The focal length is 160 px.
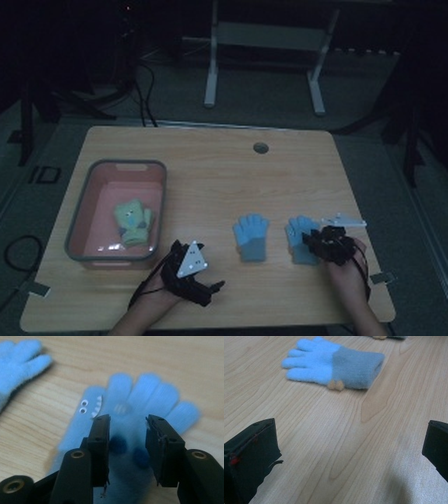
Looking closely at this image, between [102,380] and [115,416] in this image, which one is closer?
[115,416]

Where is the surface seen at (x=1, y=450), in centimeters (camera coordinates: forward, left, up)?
(12.5, 8.5, -2.3)

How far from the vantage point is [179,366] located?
0.152 metres

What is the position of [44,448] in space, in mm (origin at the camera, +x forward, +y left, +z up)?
(124, 51, -22)

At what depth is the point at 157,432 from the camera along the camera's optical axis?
0.080 metres

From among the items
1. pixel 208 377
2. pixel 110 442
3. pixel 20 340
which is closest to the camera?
pixel 110 442

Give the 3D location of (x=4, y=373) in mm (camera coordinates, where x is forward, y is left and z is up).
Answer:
(143, 94, 41)

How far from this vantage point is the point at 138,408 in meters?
0.117

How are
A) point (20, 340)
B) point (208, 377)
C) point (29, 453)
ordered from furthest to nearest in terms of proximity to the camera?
point (20, 340)
point (208, 377)
point (29, 453)

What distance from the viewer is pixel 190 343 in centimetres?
16.5

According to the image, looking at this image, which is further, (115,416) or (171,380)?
(171,380)

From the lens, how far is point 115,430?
4.22 inches

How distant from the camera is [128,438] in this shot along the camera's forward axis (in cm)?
10.3

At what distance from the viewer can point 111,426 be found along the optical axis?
0.360ft

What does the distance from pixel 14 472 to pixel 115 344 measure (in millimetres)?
148

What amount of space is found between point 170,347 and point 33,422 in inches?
5.76

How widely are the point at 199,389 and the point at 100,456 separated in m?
0.111

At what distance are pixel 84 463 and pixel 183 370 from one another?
129 mm

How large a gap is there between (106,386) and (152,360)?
0.053 metres

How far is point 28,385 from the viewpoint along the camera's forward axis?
0.153 meters

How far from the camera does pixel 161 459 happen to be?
0.239 feet

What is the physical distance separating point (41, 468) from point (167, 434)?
92 mm

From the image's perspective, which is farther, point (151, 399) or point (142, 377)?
point (142, 377)
